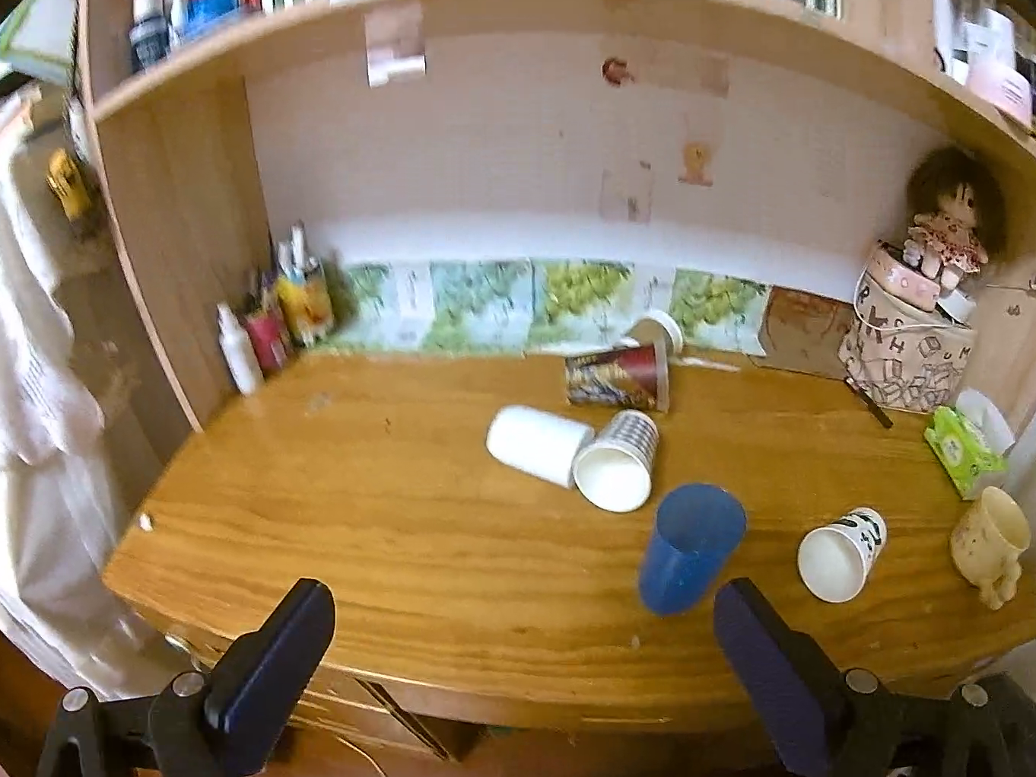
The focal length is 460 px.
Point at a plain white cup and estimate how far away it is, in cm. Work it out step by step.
Location: (537, 444)
Endpoints: (524, 473), (548, 411)
Apparent span = sqrt((548 - 524)**2 + (473 - 411)**2) = 66 px
Actual span ~ 6.3 cm
Depth = focal length * actual span / apparent span = 460 * 6.3 / 66 = 43.9 cm
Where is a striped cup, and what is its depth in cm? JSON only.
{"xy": [621, 459], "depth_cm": 39.9}
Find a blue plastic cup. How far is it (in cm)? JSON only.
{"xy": [689, 546], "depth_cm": 28.3}
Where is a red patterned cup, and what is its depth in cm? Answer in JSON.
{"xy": [617, 379], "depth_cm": 49.3}
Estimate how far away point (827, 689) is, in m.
0.061
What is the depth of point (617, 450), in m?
0.397
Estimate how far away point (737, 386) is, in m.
0.578
